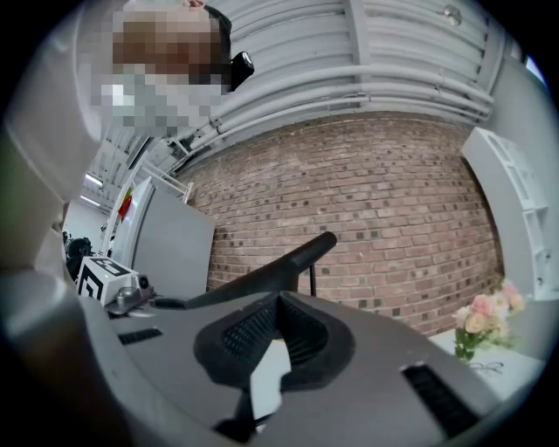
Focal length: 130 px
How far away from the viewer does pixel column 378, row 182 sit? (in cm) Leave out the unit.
69.2
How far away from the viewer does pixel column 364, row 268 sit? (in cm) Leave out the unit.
57.9
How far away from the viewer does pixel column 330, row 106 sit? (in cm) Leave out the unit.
106.0
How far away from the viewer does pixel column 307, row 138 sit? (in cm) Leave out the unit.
103.4
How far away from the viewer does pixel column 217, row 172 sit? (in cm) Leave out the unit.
132.2
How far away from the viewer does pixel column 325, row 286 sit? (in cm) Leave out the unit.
61.6
